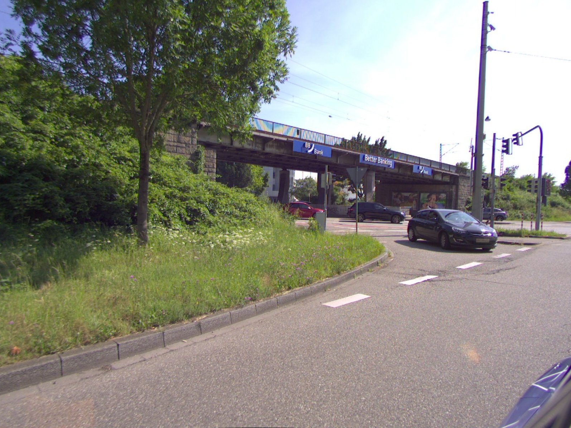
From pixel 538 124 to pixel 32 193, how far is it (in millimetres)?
25697

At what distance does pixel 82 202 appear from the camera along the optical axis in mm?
8406

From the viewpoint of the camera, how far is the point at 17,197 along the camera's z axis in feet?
25.7

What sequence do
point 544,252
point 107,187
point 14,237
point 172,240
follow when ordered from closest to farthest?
point 14,237
point 172,240
point 107,187
point 544,252

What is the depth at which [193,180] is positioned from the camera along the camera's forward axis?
568 inches

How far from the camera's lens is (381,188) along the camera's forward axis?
2184 inches

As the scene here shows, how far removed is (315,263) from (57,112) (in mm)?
6041

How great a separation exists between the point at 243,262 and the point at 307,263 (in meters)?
1.30

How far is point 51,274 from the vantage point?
17.7ft

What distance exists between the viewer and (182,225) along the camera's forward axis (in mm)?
10392

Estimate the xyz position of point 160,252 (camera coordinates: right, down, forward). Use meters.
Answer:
(-2.84, 0.84, 7.86)

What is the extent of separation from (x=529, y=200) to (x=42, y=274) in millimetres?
65966

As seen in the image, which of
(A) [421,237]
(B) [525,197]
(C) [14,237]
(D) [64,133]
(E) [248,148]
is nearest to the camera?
(C) [14,237]

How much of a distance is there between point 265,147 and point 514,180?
57.8m

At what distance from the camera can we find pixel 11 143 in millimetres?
9753

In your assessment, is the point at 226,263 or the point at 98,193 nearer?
the point at 226,263

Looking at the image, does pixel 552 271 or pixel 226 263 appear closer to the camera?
pixel 226 263

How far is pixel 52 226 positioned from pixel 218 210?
5.73 m

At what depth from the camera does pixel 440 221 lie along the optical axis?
47.0 feet

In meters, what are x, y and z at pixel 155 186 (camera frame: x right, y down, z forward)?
(-4.44, -0.91, 11.78)

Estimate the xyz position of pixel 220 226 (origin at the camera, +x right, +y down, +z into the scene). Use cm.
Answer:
(-205, 37, 1097)

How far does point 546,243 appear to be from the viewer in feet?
53.5

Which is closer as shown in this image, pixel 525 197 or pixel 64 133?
pixel 64 133
